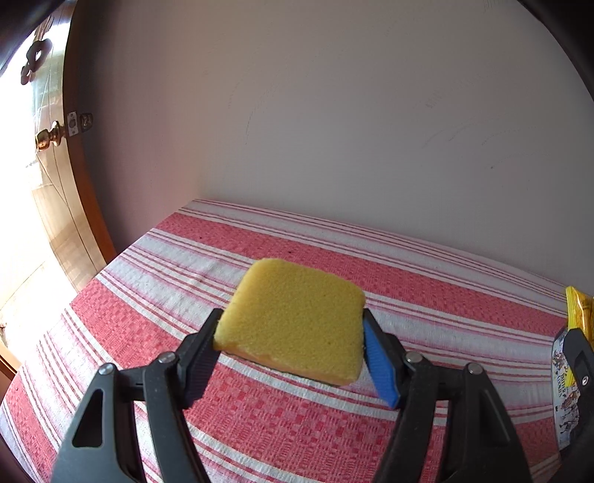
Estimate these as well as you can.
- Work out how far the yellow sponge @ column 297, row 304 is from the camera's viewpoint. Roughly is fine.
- About 10 centimetres
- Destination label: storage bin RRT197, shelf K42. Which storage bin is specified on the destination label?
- The specified storage bin is RRT197.
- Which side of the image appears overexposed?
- The left side.
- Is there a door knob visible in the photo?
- Yes, there is.
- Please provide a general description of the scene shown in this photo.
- A black two-fingered gripper holds a yellow sponge above a surface covered with a red-and-white striped cloth. A plain wall stands behind it, and an open door with a metal knob is visible on the left. A partly visible item with a yellow portion appears at the right edge.
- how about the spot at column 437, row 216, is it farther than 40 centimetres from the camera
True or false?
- False
